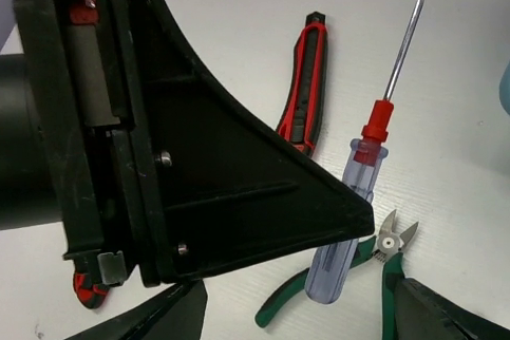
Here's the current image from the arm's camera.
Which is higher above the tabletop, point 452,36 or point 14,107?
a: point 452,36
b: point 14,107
b
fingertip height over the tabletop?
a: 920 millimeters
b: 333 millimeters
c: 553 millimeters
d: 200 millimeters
d
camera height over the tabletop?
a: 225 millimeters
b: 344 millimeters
b
